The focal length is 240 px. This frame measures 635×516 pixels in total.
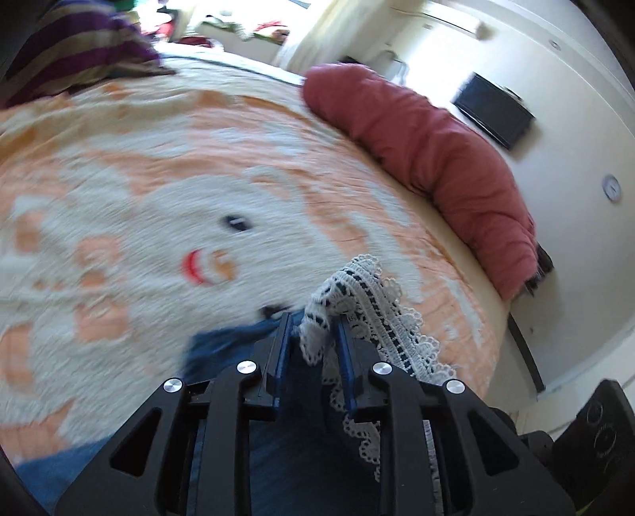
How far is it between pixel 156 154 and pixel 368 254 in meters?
0.338

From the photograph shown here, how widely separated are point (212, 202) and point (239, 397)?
0.802 ft

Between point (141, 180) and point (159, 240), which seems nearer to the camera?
point (159, 240)

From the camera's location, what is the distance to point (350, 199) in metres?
0.445

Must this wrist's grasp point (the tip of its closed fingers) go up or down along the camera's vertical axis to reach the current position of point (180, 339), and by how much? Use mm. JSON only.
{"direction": "down", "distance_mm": 23}

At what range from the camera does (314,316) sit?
0.367 ft

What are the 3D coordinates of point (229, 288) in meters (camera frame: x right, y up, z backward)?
(-0.075, -0.024, -0.203)

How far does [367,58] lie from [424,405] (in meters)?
3.661

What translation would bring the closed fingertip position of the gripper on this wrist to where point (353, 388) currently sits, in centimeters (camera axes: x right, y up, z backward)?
(1.2, -0.5, 6.2)

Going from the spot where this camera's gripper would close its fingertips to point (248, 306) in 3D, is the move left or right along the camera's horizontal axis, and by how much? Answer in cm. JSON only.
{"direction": "left", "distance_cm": 5.7}

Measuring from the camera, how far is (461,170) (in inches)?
22.56

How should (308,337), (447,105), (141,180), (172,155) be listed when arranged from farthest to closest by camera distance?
(447,105), (172,155), (141,180), (308,337)

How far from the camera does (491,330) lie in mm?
410

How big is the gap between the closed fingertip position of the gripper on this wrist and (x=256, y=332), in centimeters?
6.4

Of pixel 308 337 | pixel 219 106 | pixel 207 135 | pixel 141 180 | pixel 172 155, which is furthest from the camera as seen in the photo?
pixel 219 106

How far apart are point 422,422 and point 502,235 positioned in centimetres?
75.6

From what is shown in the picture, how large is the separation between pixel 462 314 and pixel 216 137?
20.56 inches

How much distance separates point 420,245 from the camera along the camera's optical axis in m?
0.474

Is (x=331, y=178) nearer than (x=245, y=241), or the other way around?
(x=245, y=241)

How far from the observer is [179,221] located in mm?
219

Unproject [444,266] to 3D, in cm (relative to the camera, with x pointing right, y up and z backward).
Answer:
(27.6, -1.0, -46.9)

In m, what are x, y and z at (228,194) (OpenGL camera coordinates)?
(-0.107, 0.083, -0.281)

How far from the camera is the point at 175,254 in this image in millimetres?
195

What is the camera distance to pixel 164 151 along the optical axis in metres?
0.267

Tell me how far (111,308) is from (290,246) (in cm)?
19.8

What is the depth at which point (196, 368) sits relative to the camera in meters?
0.131
